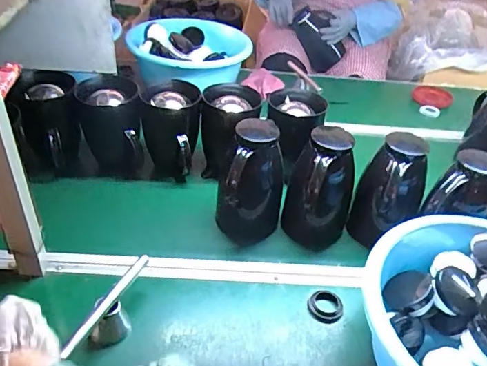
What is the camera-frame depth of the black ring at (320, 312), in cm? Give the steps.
Opposite edges: (307, 307), (343, 307)
Real size parallel to the image plane ≈ 5.9 cm
Apparent size = 343 − 307 = 36 px
Focal length ≈ 440 px
Depth = focal length × real size ÷ apparent size = 440 × 5.9 ÷ 36 = 72.1 cm
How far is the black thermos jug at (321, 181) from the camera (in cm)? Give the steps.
Opposite edges: (334, 126), (306, 248)
Real size parallel to the image plane ≈ 23.4 cm
Apparent size = √((334 − 306)² + (248 − 126)²) = 125 px
Depth = focal length × real size ÷ apparent size = 440 × 23.4 ÷ 125 = 82.4 cm
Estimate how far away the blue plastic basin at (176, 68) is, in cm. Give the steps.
Opposite edges: (124, 39), (252, 53)
Real size parallel to the image plane ≈ 32.8 cm
Apparent size = √((252 − 124)² + (53 − 39)²) = 129 px
Depth = focal length × real size ÷ apparent size = 440 × 32.8 ÷ 129 = 111.9 cm
